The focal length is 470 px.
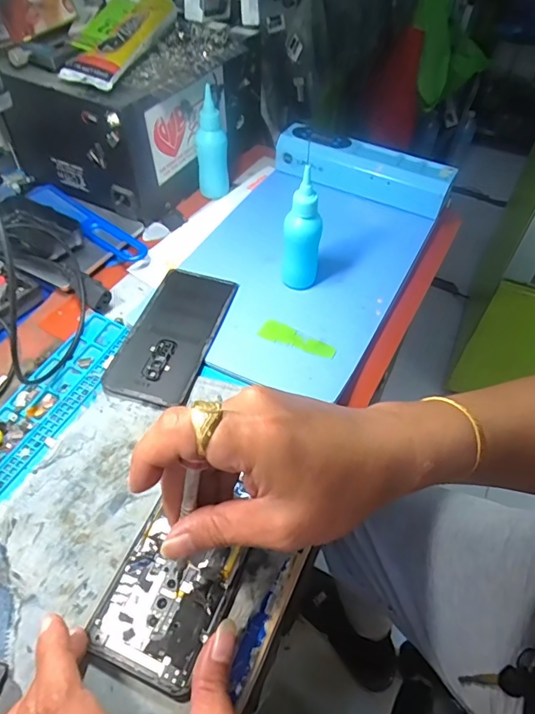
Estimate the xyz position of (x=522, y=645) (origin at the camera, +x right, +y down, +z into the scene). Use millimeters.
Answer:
(248, 280, 458)

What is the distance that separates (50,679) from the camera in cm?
22.2

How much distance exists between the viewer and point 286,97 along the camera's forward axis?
2.673 ft

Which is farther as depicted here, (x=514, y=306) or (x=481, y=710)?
(x=514, y=306)

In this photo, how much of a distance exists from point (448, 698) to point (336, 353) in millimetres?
432

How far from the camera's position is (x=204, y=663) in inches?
10.27

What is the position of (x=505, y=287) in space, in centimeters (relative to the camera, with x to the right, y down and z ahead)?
(51.3, -15.0, 101.3)

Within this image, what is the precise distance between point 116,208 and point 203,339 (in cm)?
20.9

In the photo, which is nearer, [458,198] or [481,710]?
[481,710]

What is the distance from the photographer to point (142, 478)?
0.220 meters

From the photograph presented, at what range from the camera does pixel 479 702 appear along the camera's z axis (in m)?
0.486

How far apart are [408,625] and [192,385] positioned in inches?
15.98

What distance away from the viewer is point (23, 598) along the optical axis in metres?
0.296

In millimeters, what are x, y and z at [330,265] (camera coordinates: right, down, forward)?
(65, -95, 488)

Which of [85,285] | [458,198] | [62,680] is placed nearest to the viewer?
[62,680]

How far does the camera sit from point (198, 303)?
45.3 cm

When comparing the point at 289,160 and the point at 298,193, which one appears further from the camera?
the point at 289,160

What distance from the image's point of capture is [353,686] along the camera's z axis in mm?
953

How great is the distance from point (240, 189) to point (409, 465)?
0.435 metres

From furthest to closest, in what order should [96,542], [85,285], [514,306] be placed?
[514,306], [85,285], [96,542]

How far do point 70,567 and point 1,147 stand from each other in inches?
19.94

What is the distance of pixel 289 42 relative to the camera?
0.734 meters

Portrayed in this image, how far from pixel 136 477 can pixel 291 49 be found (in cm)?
75.9
